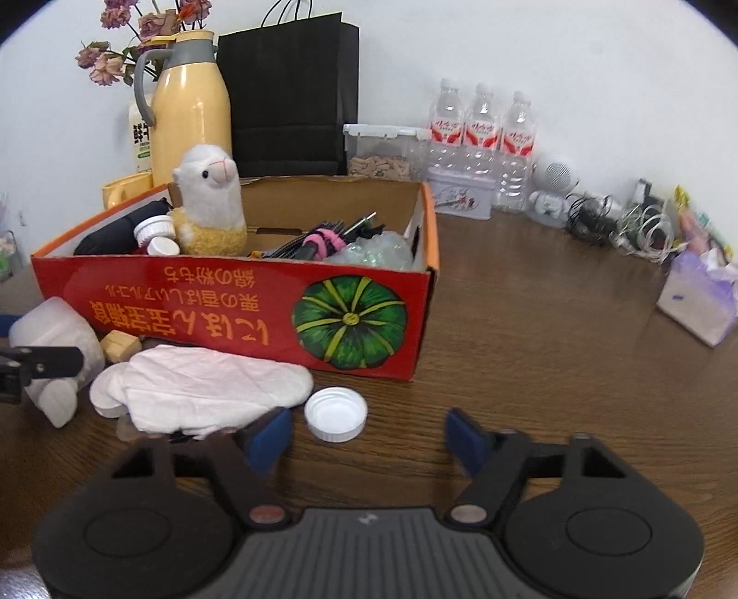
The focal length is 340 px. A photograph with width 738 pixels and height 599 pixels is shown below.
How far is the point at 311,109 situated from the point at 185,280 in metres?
0.43

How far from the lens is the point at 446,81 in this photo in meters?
0.46

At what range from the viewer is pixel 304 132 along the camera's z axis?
48.4cm

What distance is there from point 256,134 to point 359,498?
588 mm

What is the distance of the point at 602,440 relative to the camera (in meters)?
0.16

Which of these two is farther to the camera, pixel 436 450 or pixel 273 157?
pixel 273 157

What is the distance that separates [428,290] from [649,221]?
0.56 m

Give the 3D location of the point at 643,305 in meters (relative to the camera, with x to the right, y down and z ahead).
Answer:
(0.316, -0.031, 0.305)

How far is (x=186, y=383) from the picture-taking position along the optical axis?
157mm

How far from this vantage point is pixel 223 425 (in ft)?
0.45

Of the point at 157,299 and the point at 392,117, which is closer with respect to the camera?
the point at 157,299

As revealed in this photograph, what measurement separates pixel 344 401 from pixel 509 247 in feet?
1.08

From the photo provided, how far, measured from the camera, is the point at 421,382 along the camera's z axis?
19.7 centimetres

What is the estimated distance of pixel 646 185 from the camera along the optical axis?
17.62 inches

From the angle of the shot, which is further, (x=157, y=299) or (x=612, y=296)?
(x=612, y=296)

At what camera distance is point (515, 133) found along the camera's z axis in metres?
0.46

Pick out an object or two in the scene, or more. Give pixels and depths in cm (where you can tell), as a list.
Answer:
- tissue pack (697, 300)
- white cap (336, 414): 16.3 cm
- red cardboard box (185, 295): 17.5 cm
- small tan block (120, 343): 18.8 cm
- frosted plastic bottle (51, 341)
- white cloth (208, 387): 15.7 cm

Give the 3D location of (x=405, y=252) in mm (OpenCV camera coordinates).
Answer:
(23, -54, 227)
